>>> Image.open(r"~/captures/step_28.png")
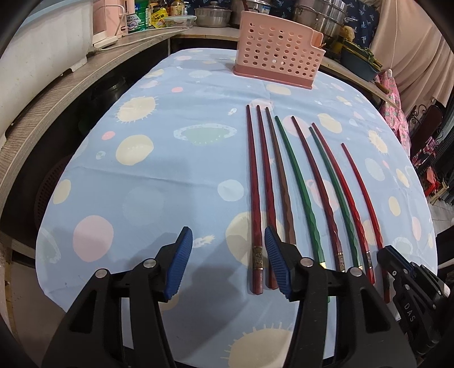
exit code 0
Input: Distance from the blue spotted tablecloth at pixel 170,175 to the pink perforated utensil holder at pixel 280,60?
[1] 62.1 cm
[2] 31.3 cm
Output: 2
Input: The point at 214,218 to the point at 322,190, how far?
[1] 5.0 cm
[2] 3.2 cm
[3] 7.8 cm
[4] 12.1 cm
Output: 4
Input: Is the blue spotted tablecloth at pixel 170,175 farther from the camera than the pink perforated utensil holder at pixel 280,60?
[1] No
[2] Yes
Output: 1
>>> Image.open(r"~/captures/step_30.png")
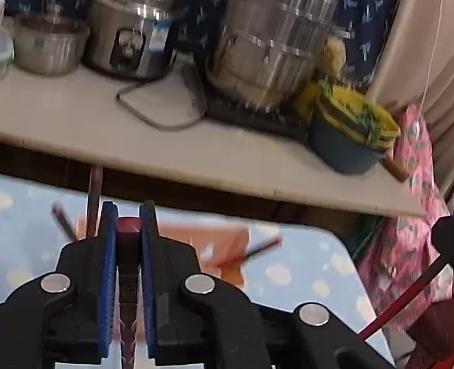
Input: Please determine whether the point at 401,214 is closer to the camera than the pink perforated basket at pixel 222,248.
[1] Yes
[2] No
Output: 2
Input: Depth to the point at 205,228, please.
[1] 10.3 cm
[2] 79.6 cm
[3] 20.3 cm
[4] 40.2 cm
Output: 4
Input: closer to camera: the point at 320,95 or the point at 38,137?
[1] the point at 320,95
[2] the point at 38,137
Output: 2
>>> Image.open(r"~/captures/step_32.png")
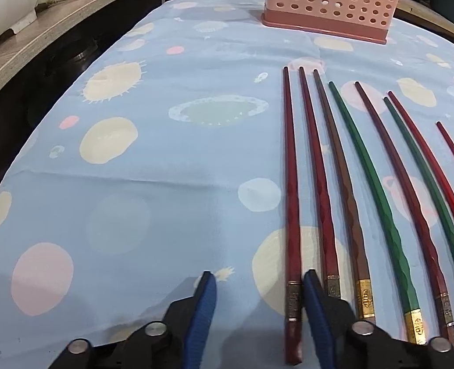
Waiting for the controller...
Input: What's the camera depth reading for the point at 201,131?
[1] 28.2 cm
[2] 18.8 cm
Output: 2
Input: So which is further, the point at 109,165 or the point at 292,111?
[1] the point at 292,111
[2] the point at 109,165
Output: 1
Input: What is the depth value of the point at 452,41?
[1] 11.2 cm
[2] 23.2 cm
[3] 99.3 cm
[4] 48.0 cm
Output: 4
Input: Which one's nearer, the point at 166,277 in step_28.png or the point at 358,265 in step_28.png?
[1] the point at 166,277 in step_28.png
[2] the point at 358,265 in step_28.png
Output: 1
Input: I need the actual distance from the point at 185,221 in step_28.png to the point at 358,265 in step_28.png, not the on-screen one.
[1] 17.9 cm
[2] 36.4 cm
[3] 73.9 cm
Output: 1
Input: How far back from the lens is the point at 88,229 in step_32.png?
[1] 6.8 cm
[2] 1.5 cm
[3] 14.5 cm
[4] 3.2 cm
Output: 3
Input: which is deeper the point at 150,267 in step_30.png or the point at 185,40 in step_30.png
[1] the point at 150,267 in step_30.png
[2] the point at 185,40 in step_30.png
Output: 2
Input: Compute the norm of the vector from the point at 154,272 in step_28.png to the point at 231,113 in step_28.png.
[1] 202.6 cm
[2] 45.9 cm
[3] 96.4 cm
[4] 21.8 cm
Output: 4
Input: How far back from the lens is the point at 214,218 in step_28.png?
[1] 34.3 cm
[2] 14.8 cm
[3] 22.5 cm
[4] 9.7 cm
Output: 2
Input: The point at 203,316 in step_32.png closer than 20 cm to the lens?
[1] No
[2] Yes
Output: 2
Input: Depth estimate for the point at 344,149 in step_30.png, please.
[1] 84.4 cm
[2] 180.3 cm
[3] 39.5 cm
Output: 1
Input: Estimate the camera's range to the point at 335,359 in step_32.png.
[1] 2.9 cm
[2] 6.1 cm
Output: 2
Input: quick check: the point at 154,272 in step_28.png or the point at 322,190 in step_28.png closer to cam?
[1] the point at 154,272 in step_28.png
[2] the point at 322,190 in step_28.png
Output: 1
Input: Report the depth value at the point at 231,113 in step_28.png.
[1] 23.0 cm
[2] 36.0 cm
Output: 1
